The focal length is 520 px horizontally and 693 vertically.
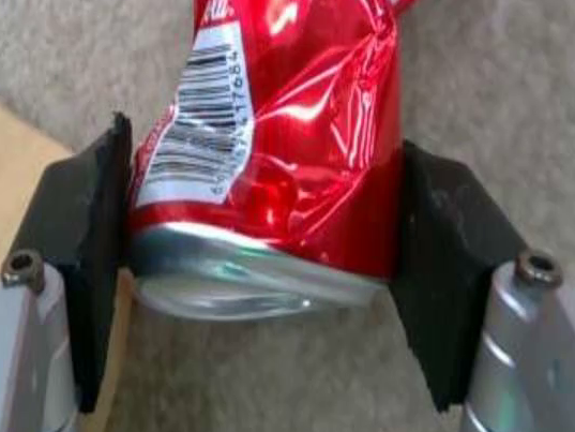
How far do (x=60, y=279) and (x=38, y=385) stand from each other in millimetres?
14

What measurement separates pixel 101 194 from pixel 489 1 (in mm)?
98

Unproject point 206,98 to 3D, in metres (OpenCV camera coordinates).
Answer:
(-0.017, -0.019, 0.107)

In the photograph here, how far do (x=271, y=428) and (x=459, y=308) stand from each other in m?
0.051

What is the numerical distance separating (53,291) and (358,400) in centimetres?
7.1

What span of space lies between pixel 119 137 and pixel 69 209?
2.6cm

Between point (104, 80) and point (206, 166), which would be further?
point (104, 80)

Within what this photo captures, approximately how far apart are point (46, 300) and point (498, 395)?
7.2cm

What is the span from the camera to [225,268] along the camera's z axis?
10.1 cm

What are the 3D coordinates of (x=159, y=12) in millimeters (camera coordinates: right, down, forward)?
(-40, -48, 157)

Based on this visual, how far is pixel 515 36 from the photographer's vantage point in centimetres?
13.0

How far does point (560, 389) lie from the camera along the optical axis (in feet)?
0.257

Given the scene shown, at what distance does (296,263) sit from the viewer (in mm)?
100

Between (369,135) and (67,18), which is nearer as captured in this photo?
(369,135)

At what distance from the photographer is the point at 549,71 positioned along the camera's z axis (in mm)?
127

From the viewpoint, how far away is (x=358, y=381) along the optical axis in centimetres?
12.2

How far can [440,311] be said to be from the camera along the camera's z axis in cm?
9.9

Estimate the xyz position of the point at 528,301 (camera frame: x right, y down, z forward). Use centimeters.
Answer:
(3.5, 0.9, 8.5)

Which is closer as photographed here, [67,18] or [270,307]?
[270,307]

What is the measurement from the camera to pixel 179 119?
0.354 ft

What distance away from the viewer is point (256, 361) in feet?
0.415
